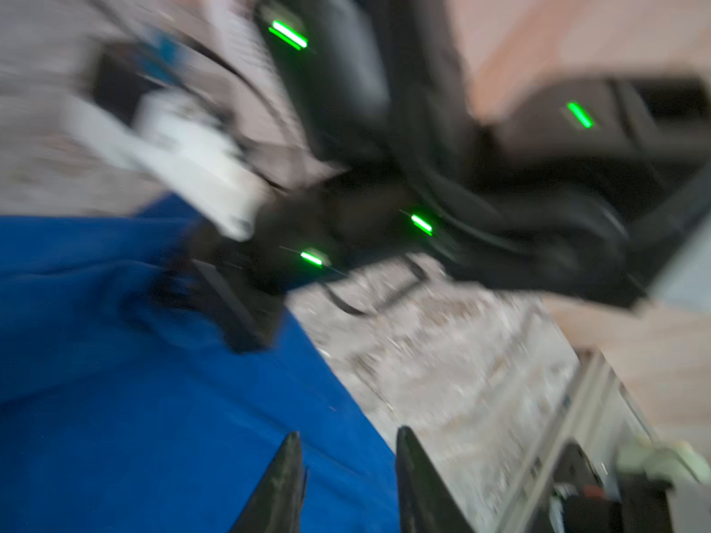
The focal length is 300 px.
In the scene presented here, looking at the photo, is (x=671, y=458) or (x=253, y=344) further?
(x=671, y=458)

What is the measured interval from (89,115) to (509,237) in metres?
0.188

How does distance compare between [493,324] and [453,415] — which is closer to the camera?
[453,415]

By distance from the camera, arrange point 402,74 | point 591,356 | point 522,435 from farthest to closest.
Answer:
point 591,356 → point 522,435 → point 402,74

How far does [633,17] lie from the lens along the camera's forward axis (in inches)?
16.71

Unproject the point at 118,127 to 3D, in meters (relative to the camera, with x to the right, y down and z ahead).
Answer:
(-0.109, -0.060, 0.136)

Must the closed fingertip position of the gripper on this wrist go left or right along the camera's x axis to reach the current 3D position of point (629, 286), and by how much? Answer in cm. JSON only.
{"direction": "right", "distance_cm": 10.0}

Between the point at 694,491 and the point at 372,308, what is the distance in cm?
30.9

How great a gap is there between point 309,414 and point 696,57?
0.622 m

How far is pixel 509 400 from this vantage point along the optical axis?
40.4cm

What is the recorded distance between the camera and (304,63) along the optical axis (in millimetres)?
108

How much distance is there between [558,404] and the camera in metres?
0.451

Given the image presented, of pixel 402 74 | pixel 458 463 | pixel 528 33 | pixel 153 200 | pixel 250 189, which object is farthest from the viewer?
pixel 528 33

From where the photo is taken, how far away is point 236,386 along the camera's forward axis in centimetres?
24.9

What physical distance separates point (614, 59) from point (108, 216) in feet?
2.185

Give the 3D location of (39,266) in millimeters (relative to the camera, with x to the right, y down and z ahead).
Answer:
(-235, 0, 216)

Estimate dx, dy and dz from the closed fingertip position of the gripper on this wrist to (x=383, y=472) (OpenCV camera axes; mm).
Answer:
(29, 131, 187)

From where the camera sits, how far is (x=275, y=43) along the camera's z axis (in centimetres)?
10.8

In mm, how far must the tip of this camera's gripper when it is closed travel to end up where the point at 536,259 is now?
88

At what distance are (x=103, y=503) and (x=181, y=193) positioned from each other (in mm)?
197

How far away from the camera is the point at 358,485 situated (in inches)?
10.42

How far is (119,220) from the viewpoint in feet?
0.819

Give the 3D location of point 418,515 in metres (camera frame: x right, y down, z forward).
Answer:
(0.013, 0.050, 0.063)

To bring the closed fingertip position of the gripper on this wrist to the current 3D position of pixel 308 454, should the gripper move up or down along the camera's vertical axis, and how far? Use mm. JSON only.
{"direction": "down", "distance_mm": 99}

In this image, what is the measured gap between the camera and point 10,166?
0.237 m

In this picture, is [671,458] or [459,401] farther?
[671,458]

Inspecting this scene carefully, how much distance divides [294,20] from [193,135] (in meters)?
0.074
